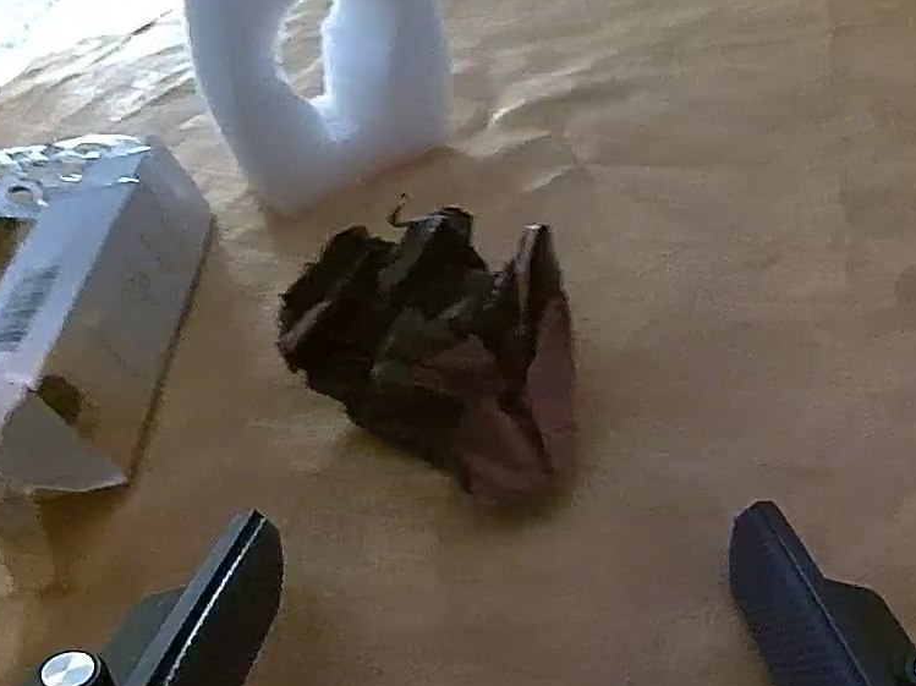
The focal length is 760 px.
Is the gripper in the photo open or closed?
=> The gripper is open, with its two fingers spread well apart.
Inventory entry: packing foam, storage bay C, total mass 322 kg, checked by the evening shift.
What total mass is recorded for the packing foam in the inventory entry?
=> The recorded total mass of the packing foam is 322 kg.
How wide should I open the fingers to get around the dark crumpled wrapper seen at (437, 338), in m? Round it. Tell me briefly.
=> To grasp the dark crumpled wrapper seen at (437, 338), the gripper must open about 0.06 m.
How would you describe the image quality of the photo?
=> Grainy and somewhat soft, with a bright upper-left corner.
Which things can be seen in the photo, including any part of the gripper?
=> The photo shows a dark reddish-brown crumpled item, a greyish-white box, a white foam-like loop, a tan surface and two dark gripper fingers.
